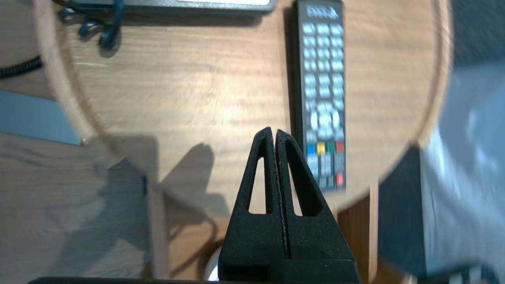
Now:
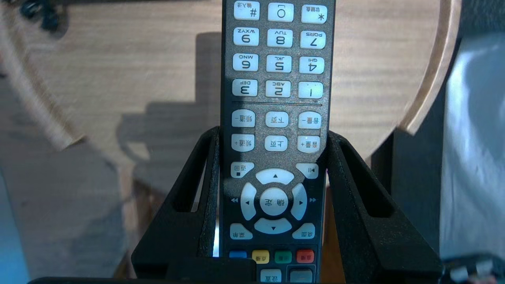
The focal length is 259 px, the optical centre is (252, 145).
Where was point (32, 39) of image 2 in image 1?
[82, 57]
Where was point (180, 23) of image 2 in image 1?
[226, 48]
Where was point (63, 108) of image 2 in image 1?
[107, 127]
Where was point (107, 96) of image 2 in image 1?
[153, 115]
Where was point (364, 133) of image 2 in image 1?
[378, 150]
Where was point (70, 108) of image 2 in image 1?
[114, 126]
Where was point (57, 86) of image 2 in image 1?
[103, 104]
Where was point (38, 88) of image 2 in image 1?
[83, 105]
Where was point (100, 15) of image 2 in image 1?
[151, 37]
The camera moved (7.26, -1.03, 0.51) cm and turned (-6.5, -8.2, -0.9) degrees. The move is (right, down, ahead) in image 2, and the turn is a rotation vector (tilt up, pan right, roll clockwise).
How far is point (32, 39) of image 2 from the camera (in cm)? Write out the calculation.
Same point in image 1: (82, 57)
Lens distortion: small
Corrected for the turn = (82, 57) rotated by (6.5, 8.2, 0.9) degrees = (126, 29)
Shift in x = 126 - 32 = 94 px
Pixels from centre = 126 - 252 = -126 px
Depth = (focal length * move right - pixels from centre * move ahead) / shift = (259 * 7.26 - (-126) * 0.51) / 94 = (1880.34 - (-64.26)) / 94 = 1944.6 / 94 = 20.7 cm
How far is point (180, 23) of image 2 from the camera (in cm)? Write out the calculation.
Same point in image 1: (226, 48)
Lens distortion: small
Corrected for the turn = (226, 48) rotated by (6.5, 8.2, 0.9) degrees = (265, 13)
Shift in x = 265 - 180 = 85 px
Pixels from centre = 265 - 252 = 13 px
Depth = (focal length * move right - pixels from centre * move ahead) / shift = (259 * 7.26 - 13 * 0.51) / 85 = (1880.34 - 6.63) / 85 = 1873.71 / 85 = 22.0 cm
